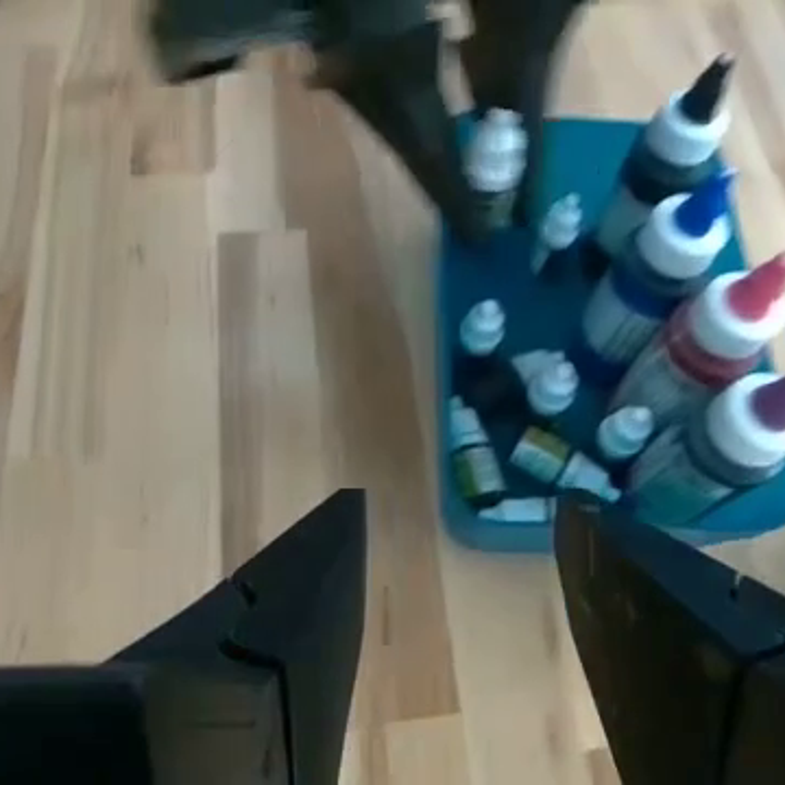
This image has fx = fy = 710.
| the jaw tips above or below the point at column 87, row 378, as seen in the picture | Below. |
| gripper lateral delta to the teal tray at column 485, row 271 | Right by 3 cm. |
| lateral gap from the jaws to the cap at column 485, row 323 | Right by 2 cm. |
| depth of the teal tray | 35 cm. |
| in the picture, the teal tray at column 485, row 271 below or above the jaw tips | Above. |
